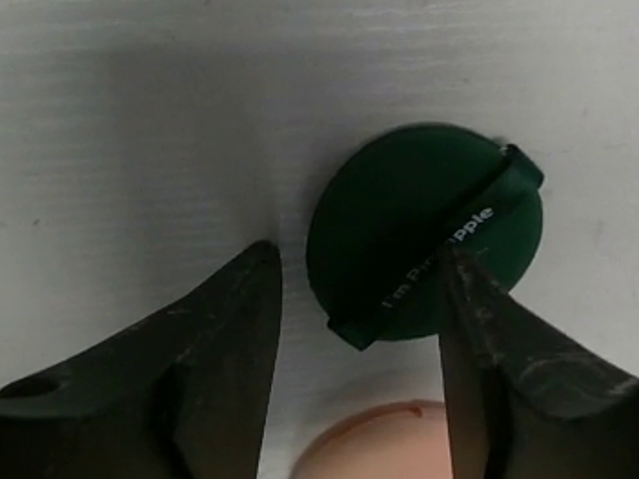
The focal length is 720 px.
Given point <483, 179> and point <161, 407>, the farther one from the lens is point <483, 179>.
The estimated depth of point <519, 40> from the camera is 13.1cm.
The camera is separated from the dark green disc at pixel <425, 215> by 14.3cm.
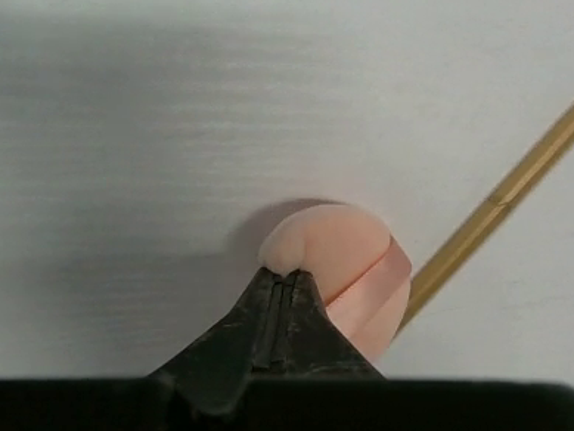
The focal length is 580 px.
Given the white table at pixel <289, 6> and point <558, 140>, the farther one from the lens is point <558, 140>.
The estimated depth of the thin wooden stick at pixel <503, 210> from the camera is 17.8cm.
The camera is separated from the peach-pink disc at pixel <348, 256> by 15.8cm.
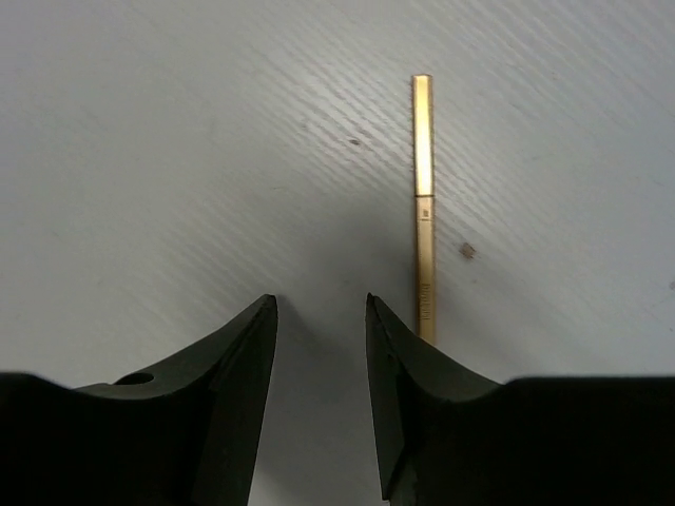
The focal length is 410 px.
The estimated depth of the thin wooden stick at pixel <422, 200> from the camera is 14.3cm.
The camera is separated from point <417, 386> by 7.0cm.
